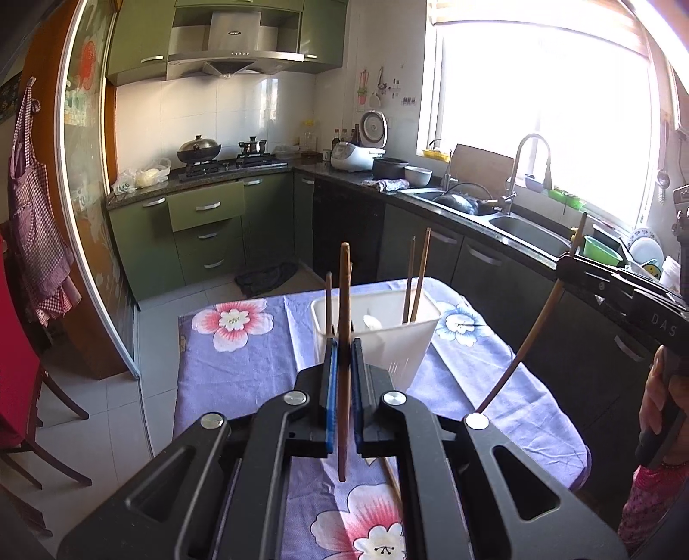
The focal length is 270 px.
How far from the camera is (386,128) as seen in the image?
4.831 ft

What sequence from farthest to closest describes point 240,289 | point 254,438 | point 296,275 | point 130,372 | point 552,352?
point 296,275
point 240,289
point 130,372
point 552,352
point 254,438

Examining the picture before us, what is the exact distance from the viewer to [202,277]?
1699 millimetres

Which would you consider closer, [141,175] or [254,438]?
[254,438]

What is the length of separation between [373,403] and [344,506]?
0.26m

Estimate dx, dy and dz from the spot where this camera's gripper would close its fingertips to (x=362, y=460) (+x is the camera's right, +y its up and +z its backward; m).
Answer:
(0.026, -0.192, -0.150)

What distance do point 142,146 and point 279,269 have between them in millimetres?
1528

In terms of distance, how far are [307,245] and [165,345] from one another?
1180mm

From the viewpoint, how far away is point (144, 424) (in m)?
0.84

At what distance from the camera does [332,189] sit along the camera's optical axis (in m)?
1.41

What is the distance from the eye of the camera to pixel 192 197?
4.276ft

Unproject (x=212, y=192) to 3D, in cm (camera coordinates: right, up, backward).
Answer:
(-76.6, 53.0, -136.8)

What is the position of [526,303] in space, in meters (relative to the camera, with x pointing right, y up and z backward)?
(0.600, -0.069, -0.709)

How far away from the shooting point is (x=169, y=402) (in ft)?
3.24

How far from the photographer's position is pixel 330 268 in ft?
5.60

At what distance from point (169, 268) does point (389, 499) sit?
1.79 meters

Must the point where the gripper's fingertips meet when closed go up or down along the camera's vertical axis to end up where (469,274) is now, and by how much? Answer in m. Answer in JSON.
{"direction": "up", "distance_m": 0.062}

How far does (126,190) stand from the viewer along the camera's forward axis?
47.76 inches

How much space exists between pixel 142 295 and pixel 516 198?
93.38 inches

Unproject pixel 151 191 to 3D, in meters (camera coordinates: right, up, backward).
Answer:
(-1.130, 0.540, -1.201)

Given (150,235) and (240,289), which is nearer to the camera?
(150,235)

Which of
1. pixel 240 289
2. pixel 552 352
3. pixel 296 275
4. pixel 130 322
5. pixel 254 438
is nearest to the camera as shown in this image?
pixel 254 438

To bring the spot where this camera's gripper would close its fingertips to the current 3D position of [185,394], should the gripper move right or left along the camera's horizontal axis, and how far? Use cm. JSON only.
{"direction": "left", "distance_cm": 24.3}

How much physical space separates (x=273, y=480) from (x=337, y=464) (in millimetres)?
291

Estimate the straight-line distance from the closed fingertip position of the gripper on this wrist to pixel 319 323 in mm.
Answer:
153

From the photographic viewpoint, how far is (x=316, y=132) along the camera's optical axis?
214.3 cm
